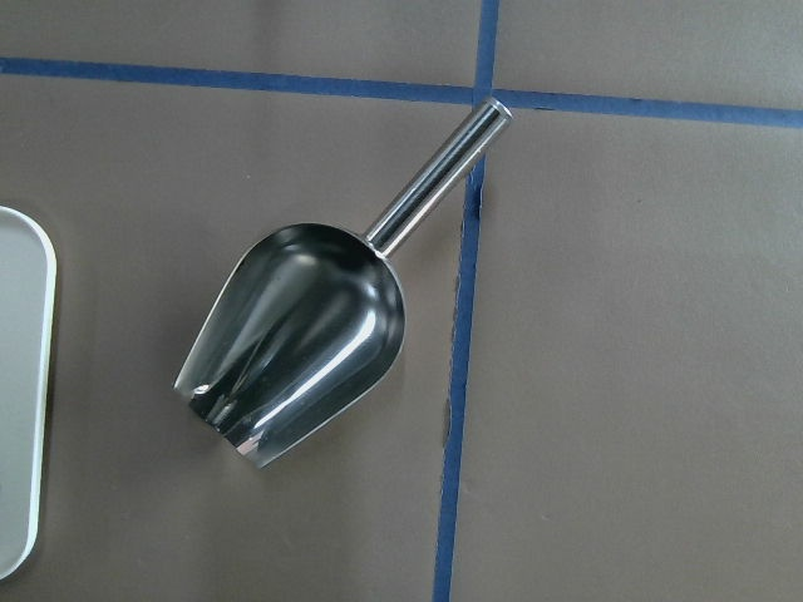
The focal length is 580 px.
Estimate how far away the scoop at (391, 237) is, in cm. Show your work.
Actual size ≈ 23.4 cm
Edge pixels: (207, 421), (510, 119)
Apparent size = √((510 - 207)² + (421 - 119)²) = 428 px
Distance = focal length · actual size / apparent size = 580 · 23.4 / 428 = 31.7 cm
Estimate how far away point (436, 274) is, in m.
0.340
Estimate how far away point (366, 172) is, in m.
0.341
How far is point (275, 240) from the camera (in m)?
0.304
